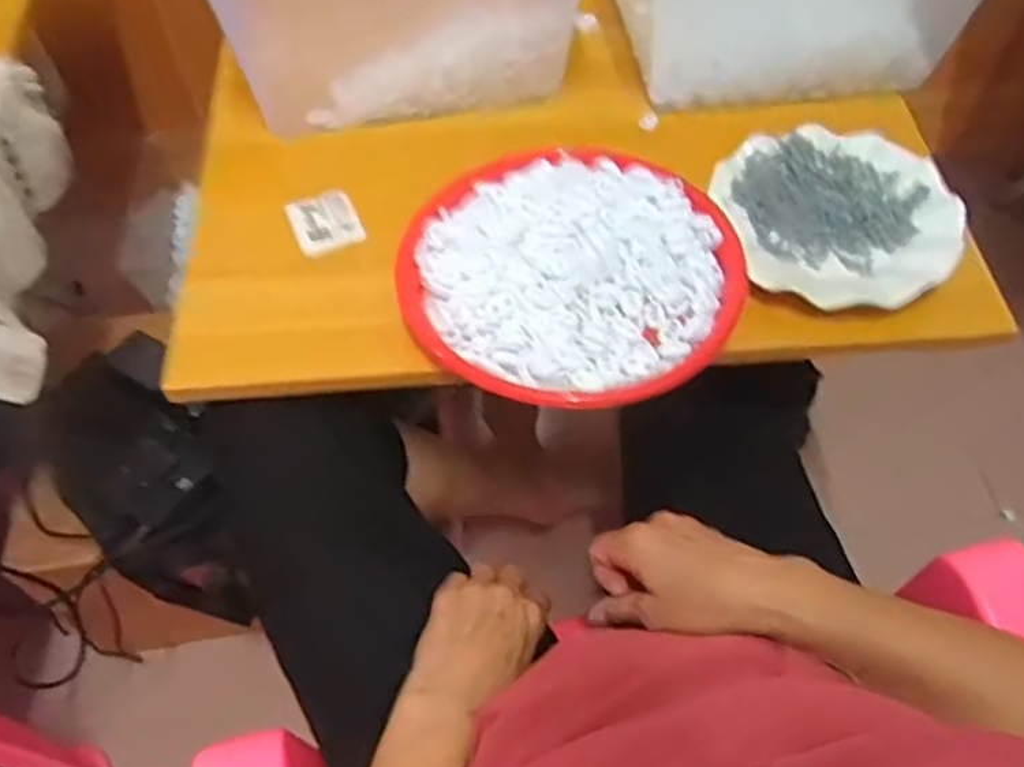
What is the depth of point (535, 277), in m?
0.570
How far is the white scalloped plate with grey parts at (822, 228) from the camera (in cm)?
62.6
